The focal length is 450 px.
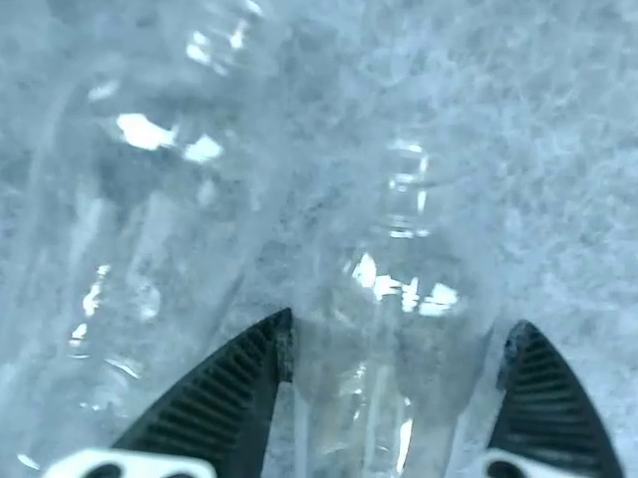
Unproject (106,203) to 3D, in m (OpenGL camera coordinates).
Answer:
(-0.054, 0.009, -0.108)

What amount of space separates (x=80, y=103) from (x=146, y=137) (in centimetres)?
1.5

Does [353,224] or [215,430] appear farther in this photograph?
[353,224]

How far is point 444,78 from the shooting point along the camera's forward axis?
92mm

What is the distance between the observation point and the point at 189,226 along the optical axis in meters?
0.111

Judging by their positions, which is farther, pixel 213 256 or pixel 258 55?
pixel 213 256

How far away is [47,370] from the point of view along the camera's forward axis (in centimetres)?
12.0

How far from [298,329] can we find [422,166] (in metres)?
0.050

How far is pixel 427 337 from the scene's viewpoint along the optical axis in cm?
11.4

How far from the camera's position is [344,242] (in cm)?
10.9

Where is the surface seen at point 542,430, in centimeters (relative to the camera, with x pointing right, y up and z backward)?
(3.9, -3.5, -8.3)

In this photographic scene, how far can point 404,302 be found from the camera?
110 millimetres

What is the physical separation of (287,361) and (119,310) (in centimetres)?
4.5

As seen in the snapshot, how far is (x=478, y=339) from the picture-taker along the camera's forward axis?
0.116 m

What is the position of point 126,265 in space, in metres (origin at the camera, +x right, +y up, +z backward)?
(-0.052, -0.007, -0.115)

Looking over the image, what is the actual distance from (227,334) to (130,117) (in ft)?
0.203

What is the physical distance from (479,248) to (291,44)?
0.212 feet

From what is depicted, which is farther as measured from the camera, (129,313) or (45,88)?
(129,313)

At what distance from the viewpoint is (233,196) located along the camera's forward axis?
10.7cm

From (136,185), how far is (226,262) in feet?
0.093

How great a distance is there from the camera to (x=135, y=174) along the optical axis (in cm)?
10.4
